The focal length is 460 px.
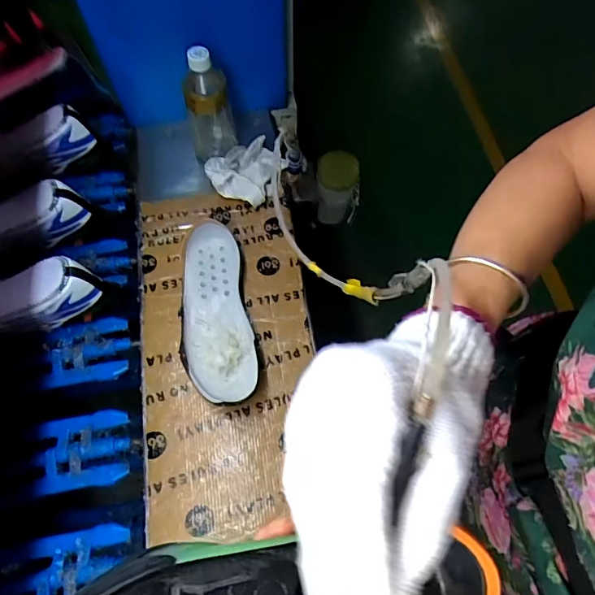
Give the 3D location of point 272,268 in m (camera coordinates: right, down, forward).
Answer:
(-0.036, -0.042, 0.672)

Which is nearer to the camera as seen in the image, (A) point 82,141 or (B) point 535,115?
(A) point 82,141

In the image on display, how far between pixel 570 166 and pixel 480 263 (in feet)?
0.348

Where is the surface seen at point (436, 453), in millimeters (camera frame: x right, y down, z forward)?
(60, 67, 198)

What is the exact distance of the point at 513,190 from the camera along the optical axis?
0.332 m

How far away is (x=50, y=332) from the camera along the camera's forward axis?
0.665 metres

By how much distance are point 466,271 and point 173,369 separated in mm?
430

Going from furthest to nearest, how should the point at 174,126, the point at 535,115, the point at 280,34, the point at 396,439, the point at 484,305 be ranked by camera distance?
the point at 535,115 → the point at 174,126 → the point at 280,34 → the point at 484,305 → the point at 396,439

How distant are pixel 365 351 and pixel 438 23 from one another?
1.498m

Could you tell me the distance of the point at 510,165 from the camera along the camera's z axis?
35.0 cm

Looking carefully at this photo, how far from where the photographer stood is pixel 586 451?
24.5 centimetres

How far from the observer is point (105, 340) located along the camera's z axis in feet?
2.148

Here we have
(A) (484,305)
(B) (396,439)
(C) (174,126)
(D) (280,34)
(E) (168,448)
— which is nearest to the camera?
(B) (396,439)

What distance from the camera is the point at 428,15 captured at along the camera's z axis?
133.6 centimetres

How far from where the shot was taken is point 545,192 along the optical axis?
31.8 centimetres

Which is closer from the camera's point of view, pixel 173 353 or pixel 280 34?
pixel 173 353

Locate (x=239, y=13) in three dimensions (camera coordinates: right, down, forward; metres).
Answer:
(-0.084, -0.411, 0.667)

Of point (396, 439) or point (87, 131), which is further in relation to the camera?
point (87, 131)

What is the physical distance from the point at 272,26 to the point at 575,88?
28.80 inches

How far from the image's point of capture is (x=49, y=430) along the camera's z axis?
2.005 ft

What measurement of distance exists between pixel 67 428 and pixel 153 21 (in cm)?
60.4

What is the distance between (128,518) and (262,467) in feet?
1.075

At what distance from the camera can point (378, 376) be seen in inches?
7.52
